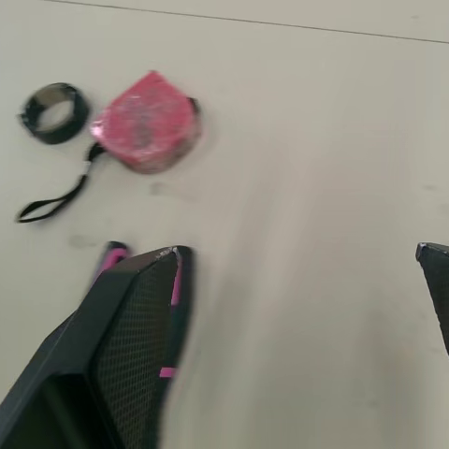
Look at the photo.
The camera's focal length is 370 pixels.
the black tape roll located at (53, 94) how wide
(in centimeters)

About 4.2 cm.

